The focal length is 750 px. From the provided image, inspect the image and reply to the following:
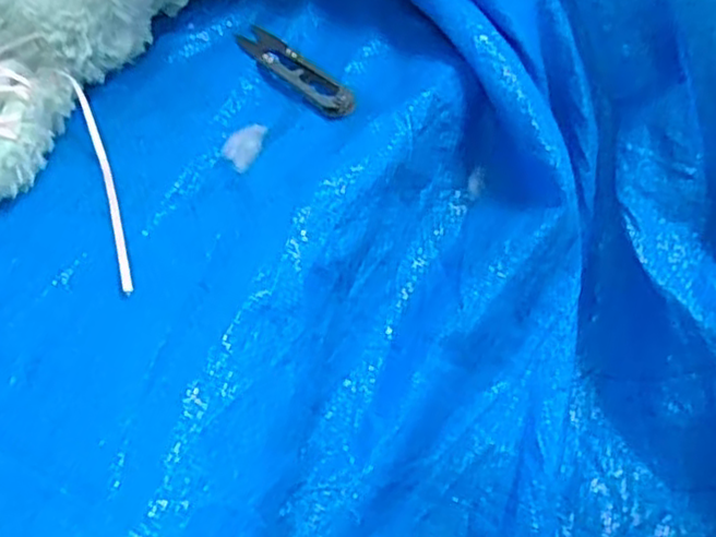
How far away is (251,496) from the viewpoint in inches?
10.69

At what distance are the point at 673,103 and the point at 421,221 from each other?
0.18 m

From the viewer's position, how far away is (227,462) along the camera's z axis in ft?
0.87

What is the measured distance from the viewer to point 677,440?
423 mm

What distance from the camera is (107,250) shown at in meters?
0.32

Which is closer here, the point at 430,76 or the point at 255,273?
the point at 255,273

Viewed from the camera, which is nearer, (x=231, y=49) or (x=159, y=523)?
(x=159, y=523)

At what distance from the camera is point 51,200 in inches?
13.78

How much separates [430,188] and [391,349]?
0.09 m

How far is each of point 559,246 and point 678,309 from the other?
0.287 feet

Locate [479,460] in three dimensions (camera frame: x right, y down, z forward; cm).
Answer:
(6.3, 9.8, 38.4)

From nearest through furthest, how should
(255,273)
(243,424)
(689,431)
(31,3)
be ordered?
1. (243,424)
2. (255,273)
3. (31,3)
4. (689,431)

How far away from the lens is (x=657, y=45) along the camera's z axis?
456 millimetres

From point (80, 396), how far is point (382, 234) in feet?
0.54

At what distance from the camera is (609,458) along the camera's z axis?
0.44 m

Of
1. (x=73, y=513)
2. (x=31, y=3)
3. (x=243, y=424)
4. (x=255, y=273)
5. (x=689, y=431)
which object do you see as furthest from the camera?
(x=689, y=431)

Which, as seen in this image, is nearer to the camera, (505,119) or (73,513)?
(73,513)

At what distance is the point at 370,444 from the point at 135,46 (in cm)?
25.8

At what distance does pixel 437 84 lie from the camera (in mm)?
389

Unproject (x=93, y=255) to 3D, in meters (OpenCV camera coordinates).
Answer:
(-0.113, -0.005, 0.320)

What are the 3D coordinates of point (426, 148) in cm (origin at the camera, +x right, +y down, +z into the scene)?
(3.5, -6.1, 38.3)

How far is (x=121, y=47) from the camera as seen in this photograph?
0.41 m

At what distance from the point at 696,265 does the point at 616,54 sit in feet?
0.45
